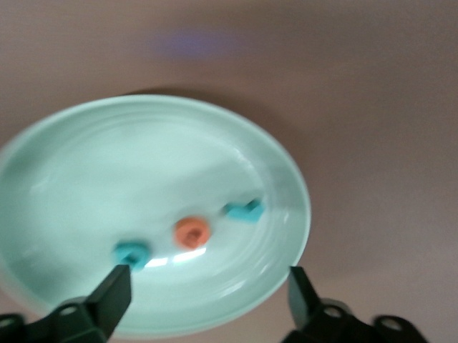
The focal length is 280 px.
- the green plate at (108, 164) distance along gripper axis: 1.3 centimetres
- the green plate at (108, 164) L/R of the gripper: left
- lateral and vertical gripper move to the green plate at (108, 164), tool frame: left 6.4 centimetres, up 6.4 centimetres
